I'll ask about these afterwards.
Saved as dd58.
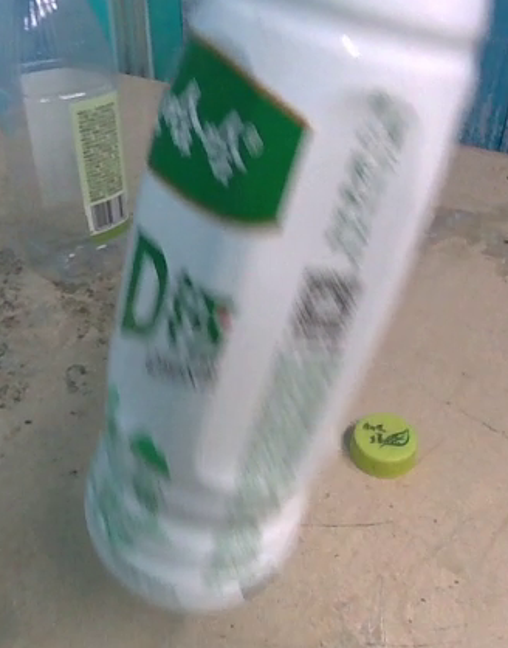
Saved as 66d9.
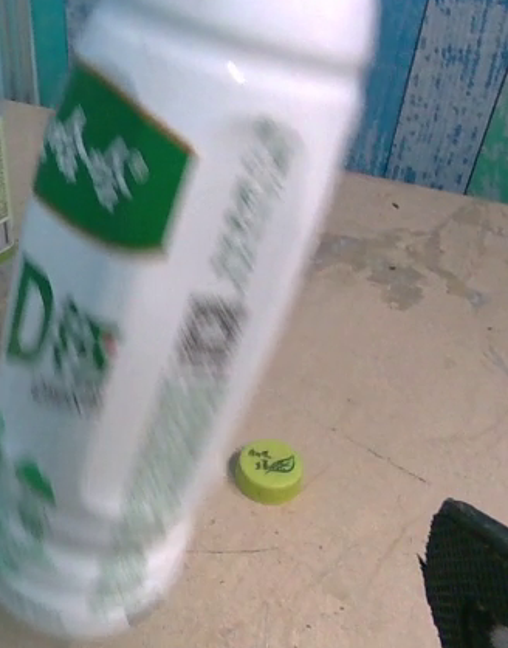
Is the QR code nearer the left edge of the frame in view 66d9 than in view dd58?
Yes

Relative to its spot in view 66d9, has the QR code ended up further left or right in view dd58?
Right

